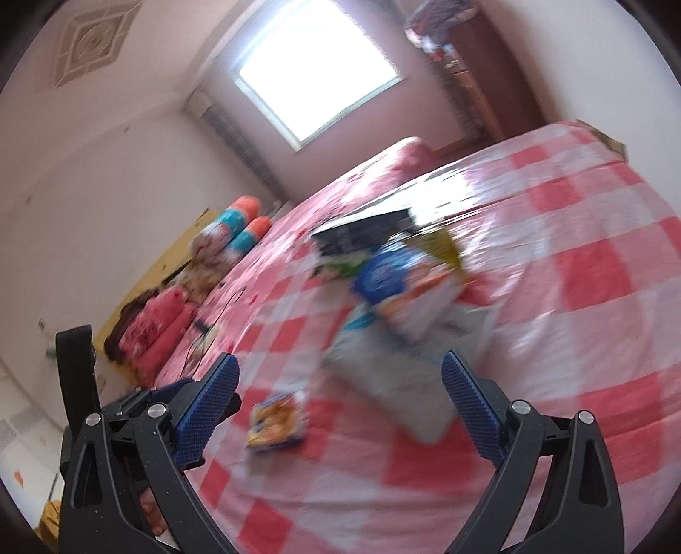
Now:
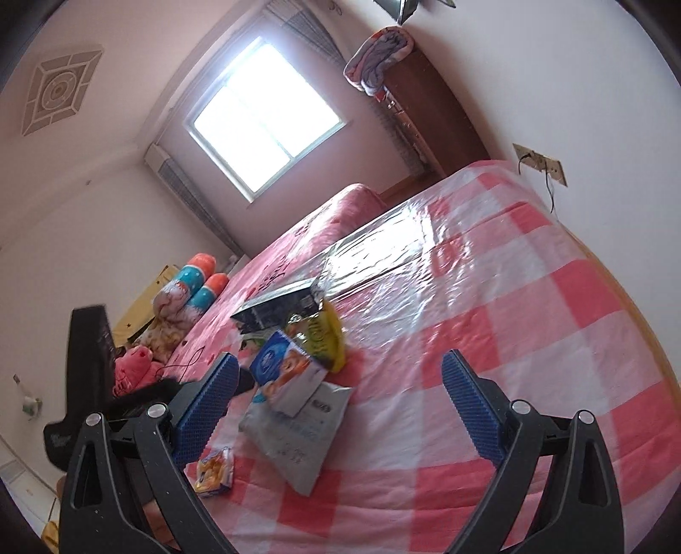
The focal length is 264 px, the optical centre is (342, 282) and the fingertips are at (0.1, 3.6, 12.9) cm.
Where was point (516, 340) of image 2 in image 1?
[644, 272]
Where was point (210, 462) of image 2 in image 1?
[273, 407]
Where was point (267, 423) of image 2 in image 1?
[375, 353]
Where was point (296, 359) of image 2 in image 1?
[426, 271]
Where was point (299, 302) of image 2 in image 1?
[395, 224]
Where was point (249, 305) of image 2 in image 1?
[334, 225]
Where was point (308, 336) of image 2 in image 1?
[428, 251]
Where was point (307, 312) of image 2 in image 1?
[410, 232]
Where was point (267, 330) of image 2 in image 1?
[353, 254]
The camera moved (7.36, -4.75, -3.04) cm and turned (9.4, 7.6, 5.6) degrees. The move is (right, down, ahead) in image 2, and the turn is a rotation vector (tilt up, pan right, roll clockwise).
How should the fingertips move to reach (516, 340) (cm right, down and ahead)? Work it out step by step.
Match in image 1: (644, 272)
Lens distortion: too large to triangulate
Depth by eye ≈ 14.0 cm
Right of the camera ≈ 11.2 cm
Down from the camera ≈ 3.8 cm
From the fingertips = (right, down, depth) - fingertips = (11.2, 3.8, 14.0) - (0.1, 3.6, 12.9) = (11.1, 0.2, 1.1) cm
Would the fingertips close on that exact spot? no
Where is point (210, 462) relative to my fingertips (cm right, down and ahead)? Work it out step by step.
Match in image 1: (273, 407)
Lens distortion: too large to triangulate
Depth by eye ≈ 22.6 cm
Right of the camera ≈ -15.6 cm
Down from the camera ≈ 21.1 cm
From the fingertips = (right, down, depth) - fingertips = (-15.6, 21.1, 22.6) - (0.1, 3.6, 12.9) = (-15.7, 17.5, 9.7) cm
Would the fingertips close on that exact spot? no
